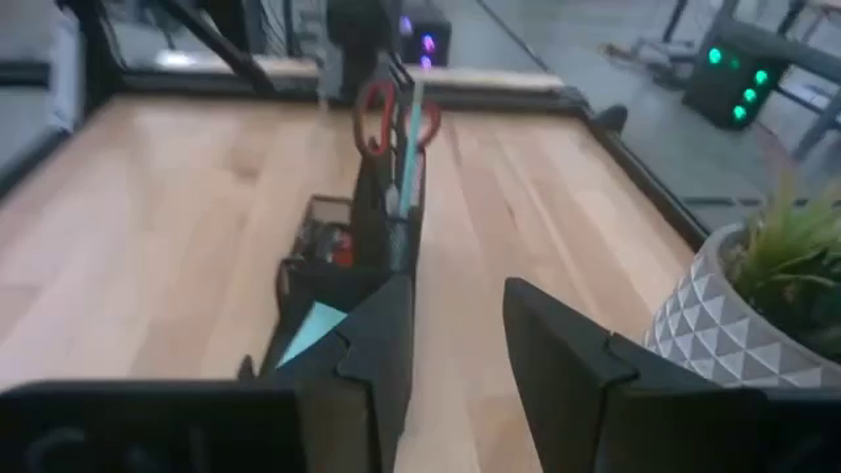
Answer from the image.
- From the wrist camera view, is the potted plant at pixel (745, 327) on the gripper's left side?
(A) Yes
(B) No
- B
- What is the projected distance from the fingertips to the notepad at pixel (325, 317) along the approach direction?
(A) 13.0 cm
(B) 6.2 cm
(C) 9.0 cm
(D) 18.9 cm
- D
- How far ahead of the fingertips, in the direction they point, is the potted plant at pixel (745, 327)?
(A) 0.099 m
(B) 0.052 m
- A
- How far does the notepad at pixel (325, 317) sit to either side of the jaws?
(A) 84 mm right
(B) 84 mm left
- B
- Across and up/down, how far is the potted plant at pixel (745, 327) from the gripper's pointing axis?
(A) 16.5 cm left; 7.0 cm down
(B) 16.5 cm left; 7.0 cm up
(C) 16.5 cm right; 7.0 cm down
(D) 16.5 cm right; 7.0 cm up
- C
